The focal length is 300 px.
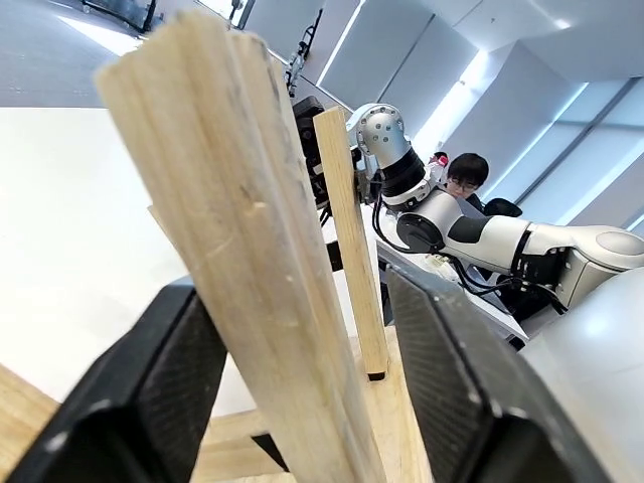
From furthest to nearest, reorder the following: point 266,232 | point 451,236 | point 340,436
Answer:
1. point 451,236
2. point 340,436
3. point 266,232

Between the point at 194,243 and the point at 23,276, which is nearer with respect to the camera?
the point at 194,243

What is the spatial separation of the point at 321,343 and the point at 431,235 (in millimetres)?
356

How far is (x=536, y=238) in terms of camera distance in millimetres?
331

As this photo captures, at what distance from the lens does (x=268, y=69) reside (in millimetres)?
68

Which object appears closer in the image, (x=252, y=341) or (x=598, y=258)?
(x=252, y=341)

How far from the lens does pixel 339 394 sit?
0.270 feet

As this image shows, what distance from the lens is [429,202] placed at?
39.7cm

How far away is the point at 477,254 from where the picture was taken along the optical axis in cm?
37.6

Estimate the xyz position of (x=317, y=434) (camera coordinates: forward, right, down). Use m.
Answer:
(0.084, -0.001, 0.048)

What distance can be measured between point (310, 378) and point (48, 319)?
0.986 ft

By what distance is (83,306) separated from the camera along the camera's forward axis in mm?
290

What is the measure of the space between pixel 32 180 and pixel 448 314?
0.502 metres

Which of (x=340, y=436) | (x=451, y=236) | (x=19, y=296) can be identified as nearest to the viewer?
(x=340, y=436)

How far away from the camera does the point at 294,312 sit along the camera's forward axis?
0.222ft

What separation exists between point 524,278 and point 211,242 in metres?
0.376

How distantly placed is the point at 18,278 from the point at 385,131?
39.5 centimetres

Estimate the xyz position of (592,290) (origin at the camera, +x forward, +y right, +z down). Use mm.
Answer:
(286, 254, 31)

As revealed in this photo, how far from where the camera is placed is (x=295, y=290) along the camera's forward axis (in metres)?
0.066

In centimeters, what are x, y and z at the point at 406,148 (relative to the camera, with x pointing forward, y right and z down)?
(36.9, 10.2, -13.2)

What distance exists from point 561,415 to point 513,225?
0.359 m

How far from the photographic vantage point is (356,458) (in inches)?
3.62
